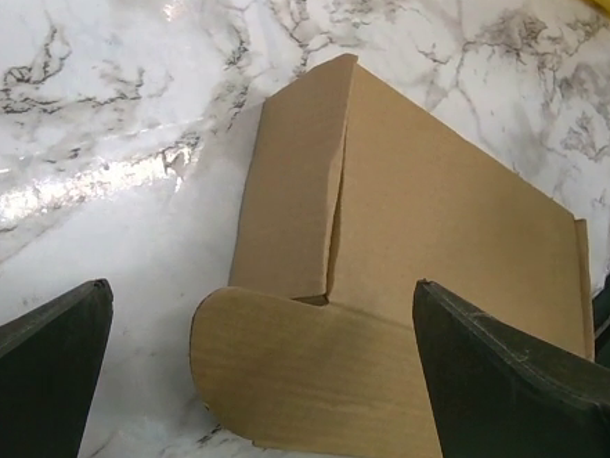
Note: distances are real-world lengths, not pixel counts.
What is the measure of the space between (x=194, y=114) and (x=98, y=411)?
112mm

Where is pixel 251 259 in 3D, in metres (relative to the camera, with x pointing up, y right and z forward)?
(-0.011, -0.020, 0.198)

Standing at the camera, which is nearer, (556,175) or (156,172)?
(156,172)

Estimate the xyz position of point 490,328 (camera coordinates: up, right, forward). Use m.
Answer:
(-0.020, 0.036, 0.108)

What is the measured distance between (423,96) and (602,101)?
26.5cm

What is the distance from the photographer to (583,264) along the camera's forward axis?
285mm

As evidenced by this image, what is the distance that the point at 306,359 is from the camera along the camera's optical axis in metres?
0.16

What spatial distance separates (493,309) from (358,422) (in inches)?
3.06

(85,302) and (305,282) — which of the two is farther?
(305,282)

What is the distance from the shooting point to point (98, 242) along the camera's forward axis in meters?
0.18

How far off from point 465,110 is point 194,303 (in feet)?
0.73

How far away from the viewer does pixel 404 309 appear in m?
0.19

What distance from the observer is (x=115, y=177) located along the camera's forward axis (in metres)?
0.18

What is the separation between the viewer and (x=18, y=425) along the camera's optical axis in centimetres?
9.7

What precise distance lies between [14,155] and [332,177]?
0.331 feet

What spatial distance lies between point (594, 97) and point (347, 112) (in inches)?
14.81

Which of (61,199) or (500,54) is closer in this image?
(61,199)

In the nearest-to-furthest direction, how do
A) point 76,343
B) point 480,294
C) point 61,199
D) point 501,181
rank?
point 76,343
point 61,199
point 480,294
point 501,181

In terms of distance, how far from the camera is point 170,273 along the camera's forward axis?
19.2cm

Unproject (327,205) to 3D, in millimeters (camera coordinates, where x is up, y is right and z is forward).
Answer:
(8, 7, 175)

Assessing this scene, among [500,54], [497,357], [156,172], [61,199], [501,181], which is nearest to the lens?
[497,357]

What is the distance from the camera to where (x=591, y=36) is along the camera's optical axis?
0.49 metres

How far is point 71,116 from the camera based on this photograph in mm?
177
